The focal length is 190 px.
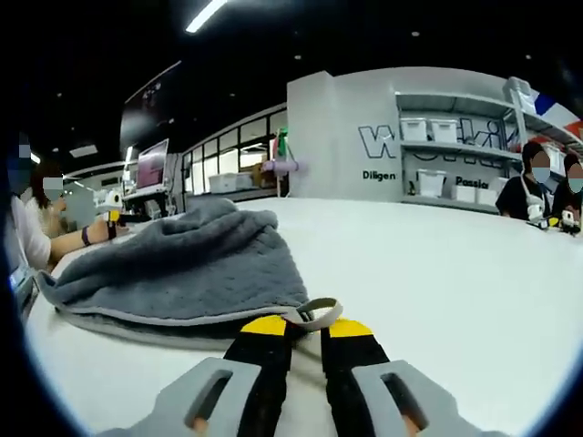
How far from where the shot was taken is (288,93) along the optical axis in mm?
2577

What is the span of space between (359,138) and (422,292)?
8.788 feet

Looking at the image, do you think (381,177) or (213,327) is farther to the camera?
(381,177)

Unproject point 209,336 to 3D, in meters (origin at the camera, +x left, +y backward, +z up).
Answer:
(0.069, -0.111, -0.079)

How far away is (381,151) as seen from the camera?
2294mm

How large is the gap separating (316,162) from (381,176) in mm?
939

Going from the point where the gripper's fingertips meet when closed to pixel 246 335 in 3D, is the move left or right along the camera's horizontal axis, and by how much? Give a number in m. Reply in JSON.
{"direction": "left", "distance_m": 0.040}

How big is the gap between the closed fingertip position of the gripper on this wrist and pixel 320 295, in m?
0.046

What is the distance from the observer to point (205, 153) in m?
5.130

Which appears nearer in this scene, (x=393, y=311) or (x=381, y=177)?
(x=393, y=311)

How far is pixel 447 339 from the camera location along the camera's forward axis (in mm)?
92

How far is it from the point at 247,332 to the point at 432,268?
0.744ft

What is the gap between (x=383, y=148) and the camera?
89.06 inches

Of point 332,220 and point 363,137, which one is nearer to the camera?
point 332,220

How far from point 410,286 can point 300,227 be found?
0.972 ft

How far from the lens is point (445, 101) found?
1.315 meters

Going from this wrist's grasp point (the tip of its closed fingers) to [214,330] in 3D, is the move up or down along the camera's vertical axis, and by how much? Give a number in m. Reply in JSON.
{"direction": "down", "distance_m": 0.022}

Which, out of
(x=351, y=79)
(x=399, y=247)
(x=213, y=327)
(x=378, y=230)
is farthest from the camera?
(x=351, y=79)

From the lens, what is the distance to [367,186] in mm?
2527

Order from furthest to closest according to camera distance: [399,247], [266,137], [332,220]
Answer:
[266,137] > [332,220] > [399,247]

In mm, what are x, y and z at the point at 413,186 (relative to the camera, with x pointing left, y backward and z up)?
(-1239, -1888, 472)

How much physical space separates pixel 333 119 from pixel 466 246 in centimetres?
266.7

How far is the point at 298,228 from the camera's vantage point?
42.2 cm

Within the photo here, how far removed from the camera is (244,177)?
104.54 inches

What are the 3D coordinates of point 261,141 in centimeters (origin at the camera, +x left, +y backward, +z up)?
(95.4, -401.0, 197.7)

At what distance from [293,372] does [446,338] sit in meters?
0.111

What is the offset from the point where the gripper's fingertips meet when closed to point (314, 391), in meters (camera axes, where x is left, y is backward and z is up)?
(0.005, 0.052, -0.034)
